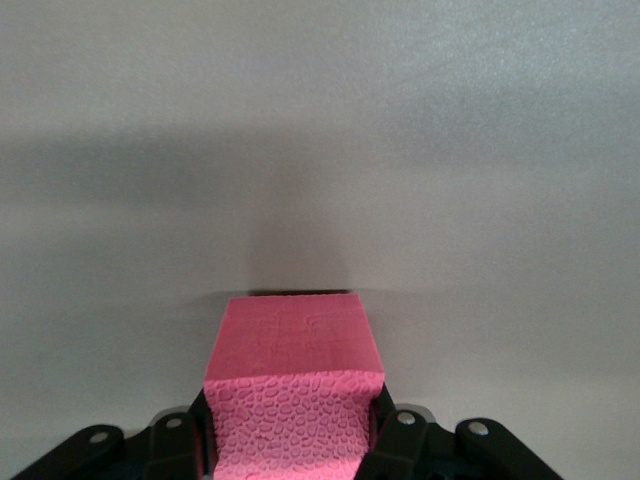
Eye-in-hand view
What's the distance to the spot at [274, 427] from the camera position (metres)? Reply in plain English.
The depth of the spot at [274, 427] is 0.123 metres.
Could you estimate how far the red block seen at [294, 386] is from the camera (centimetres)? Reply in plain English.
From the viewpoint of this photo, the red block seen at [294, 386] is 12.1 centimetres away.
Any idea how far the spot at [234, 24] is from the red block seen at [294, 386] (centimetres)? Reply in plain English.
The red block seen at [294, 386] lies at a distance from the spot at [234, 24] of about 13.6 centimetres.
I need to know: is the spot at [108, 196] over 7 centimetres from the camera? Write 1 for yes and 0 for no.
1
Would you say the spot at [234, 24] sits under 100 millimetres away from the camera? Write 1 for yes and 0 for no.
0
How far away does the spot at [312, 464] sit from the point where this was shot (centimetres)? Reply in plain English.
The distance between the lens and the spot at [312, 464] is 12.7 centimetres.
